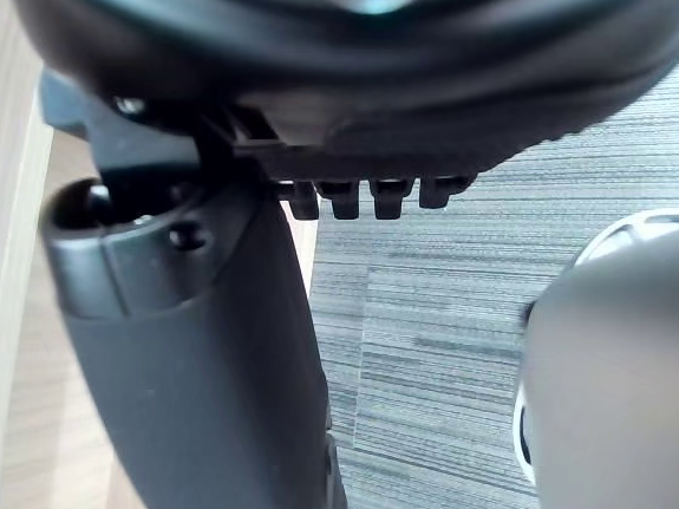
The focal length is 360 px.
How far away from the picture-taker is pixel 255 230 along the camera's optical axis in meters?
0.063

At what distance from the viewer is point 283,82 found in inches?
1.87

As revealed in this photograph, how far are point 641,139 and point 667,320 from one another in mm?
511

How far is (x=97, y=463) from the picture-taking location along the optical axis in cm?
69.8

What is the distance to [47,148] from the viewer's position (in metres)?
0.277

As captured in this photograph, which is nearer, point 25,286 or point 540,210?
point 25,286

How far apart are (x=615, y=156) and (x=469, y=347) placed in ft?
1.173

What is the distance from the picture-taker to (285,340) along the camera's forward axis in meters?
0.069

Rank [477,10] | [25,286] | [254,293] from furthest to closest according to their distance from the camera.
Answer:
[25,286] → [254,293] → [477,10]

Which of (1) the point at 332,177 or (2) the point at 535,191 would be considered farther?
(2) the point at 535,191

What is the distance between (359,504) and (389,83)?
2.258ft

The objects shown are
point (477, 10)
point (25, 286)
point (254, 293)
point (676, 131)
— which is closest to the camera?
point (477, 10)

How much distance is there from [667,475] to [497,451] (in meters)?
0.469

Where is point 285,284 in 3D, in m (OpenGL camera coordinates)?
(-0.011, -0.006, -0.072)

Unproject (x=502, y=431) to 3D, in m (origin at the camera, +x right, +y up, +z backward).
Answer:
(0.243, -0.264, -0.519)

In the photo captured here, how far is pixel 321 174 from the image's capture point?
7.5cm

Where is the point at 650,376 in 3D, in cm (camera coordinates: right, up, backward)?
(12.7, -5.0, -13.9)

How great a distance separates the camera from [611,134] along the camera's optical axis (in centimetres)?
52.2

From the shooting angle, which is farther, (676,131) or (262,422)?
(676,131)

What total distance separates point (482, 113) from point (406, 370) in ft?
1.896

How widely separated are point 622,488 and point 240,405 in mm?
161

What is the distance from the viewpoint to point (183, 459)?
6.2 cm

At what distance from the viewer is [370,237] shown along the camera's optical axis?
64.0 centimetres
